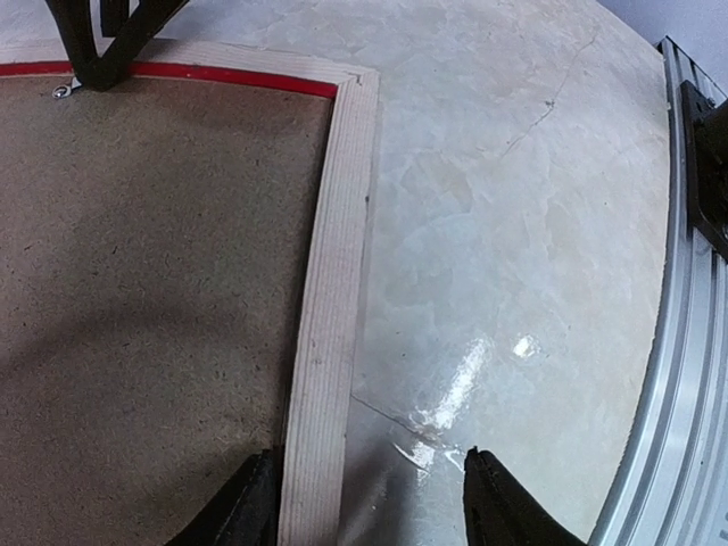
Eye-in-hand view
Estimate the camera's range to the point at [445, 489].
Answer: 11.1 cm, roughly.
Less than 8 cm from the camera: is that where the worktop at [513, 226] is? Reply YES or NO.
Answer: NO
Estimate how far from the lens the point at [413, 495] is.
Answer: The camera is 10.9 cm from the point at [413, 495].
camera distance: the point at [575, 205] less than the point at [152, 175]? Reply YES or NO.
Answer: NO
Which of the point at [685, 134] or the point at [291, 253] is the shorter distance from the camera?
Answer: The point at [291, 253] is nearer the lens.
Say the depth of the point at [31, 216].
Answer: 10.3 cm from the camera.
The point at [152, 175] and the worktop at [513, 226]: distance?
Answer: Close to 13.4 cm.
